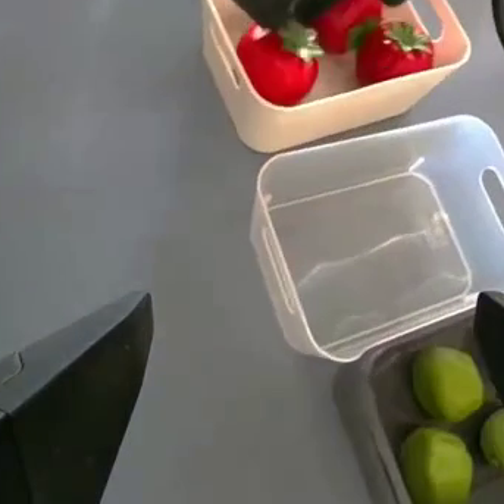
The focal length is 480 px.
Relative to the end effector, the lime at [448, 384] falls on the right.
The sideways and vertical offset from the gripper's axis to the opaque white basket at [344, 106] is four centimetres to the right and two centimetres up.
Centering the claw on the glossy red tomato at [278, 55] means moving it one centimetre to the left and six centimetres up.
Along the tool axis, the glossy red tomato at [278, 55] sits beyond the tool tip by twenty-nine centimetres.
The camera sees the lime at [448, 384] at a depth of thirty-five centimetres.
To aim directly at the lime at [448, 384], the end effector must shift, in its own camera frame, down.
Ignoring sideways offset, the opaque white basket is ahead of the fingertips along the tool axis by twenty-eight centimetres.
